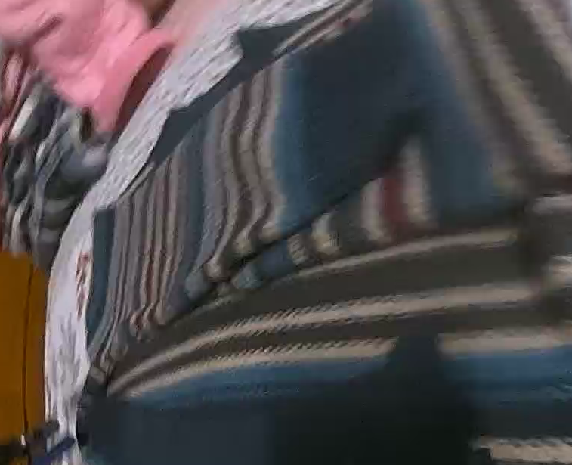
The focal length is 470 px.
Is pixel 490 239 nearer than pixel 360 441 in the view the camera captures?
Yes

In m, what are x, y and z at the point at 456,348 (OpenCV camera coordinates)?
(0.062, 0.041, 0.155)

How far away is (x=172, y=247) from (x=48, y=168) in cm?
44.1

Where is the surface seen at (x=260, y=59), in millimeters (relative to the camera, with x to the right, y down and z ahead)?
(-25, -128, 328)

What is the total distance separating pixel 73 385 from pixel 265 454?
1.537ft

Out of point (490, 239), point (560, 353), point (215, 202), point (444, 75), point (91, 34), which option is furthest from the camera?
point (91, 34)

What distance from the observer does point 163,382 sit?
1.065 ft

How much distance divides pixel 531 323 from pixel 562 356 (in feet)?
0.05

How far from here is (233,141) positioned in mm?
285

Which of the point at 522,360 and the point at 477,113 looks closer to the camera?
the point at 522,360

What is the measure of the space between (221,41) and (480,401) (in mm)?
409

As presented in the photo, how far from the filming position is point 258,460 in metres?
0.23

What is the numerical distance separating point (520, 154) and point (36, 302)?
202.1 centimetres

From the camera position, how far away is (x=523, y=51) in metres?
0.14

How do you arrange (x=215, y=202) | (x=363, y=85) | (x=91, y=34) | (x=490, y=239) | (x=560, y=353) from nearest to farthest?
1. (x=560, y=353)
2. (x=490, y=239)
3. (x=363, y=85)
4. (x=215, y=202)
5. (x=91, y=34)

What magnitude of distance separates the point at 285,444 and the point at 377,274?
0.318 ft

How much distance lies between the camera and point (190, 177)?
32.6cm

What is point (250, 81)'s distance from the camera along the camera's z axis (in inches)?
11.58

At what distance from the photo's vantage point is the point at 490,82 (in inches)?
5.92

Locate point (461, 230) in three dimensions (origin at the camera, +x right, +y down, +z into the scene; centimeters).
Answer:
(6.5, -0.2, 16.6)

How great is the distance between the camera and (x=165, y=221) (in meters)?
0.35

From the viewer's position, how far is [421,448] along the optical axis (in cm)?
15.4

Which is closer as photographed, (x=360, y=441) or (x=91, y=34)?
(x=360, y=441)
